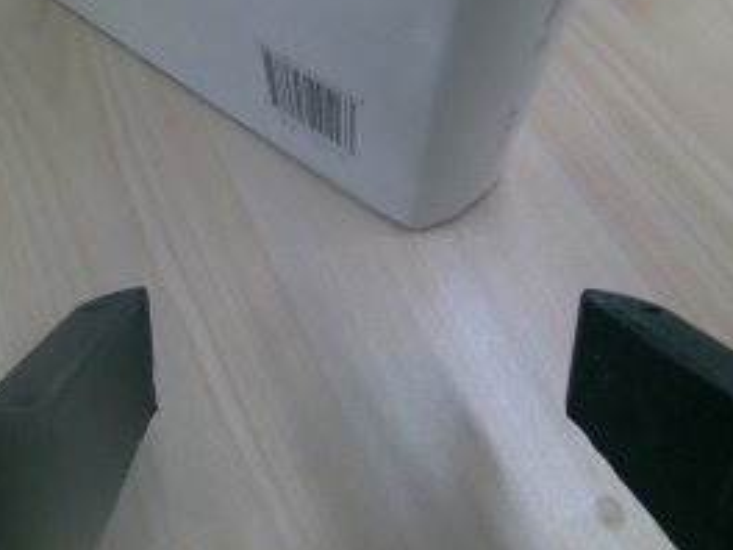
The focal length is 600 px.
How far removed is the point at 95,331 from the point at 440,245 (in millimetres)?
97

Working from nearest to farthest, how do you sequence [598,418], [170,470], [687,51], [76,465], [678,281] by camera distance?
1. [76,465]
2. [598,418]
3. [170,470]
4. [678,281]
5. [687,51]

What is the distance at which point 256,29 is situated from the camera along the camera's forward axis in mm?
129

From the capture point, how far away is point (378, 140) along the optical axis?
0.134 metres

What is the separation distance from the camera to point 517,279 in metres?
0.155

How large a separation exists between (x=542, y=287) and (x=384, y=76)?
2.72 inches

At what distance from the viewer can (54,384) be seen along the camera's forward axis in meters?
0.067

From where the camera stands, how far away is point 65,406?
6.5 cm

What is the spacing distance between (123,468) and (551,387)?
9.9 centimetres

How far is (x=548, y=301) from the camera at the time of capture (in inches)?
6.03

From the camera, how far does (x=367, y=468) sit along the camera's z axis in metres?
0.135

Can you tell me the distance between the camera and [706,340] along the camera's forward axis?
0.085 meters

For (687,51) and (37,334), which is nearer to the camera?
(37,334)

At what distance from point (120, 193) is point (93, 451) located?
0.104 metres

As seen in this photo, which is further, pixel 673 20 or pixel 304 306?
pixel 673 20

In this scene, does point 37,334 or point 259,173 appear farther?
point 259,173

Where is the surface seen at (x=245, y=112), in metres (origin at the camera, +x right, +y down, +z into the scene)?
(-0.033, -0.044, 0.162)

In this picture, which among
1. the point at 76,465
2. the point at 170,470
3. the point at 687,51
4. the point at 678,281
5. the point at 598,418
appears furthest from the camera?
the point at 687,51

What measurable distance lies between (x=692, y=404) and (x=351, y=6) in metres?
0.081

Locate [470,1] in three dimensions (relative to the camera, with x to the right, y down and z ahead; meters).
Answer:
(0.016, -0.042, 0.096)

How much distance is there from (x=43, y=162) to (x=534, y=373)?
0.471ft

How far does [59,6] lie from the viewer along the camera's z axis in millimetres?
186

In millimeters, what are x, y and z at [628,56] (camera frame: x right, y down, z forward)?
(76, -63, 185)
